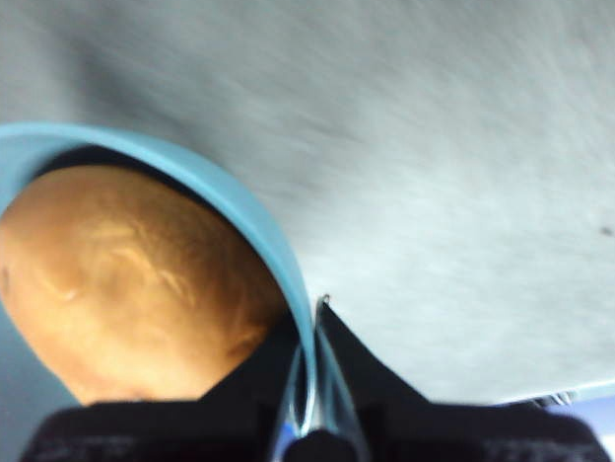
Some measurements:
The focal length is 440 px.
Relative to the camera, is the orange-brown potato at column 129, row 289 nearer than the spot at pixel column 566, row 297?
Answer:
Yes
Distance from the orange-brown potato at column 129, row 289 to the spot at pixel column 336, row 251?
Answer:
~9.8 cm
Please report the distance between the lens and the spot at pixel column 433, row 148.
Answer:
~15.6 cm
